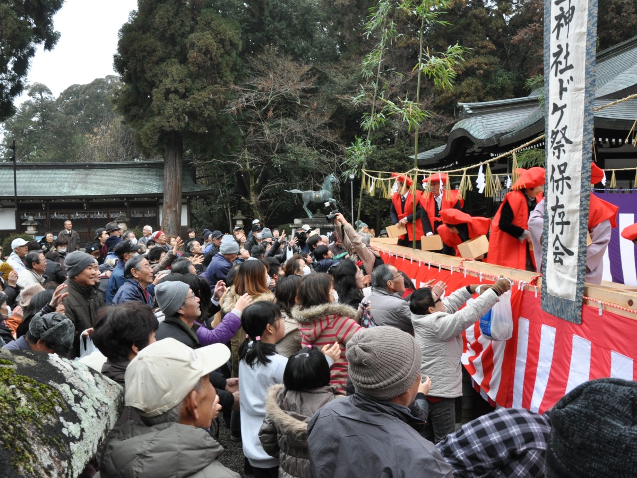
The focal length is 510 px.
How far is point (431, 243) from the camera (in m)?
6.074
